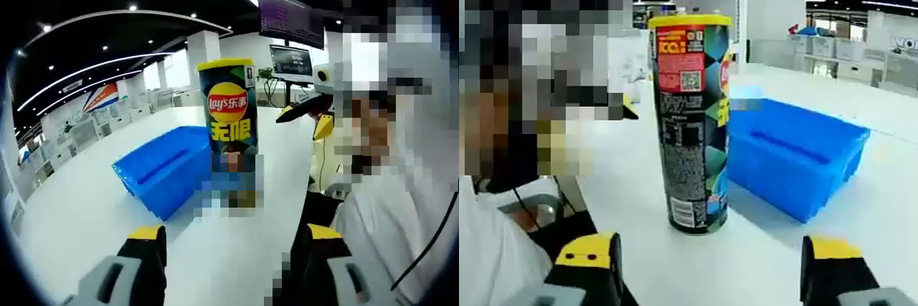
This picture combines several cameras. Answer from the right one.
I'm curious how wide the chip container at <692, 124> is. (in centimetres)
5.8 centimetres.
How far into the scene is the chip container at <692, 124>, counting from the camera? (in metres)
0.188 metres.
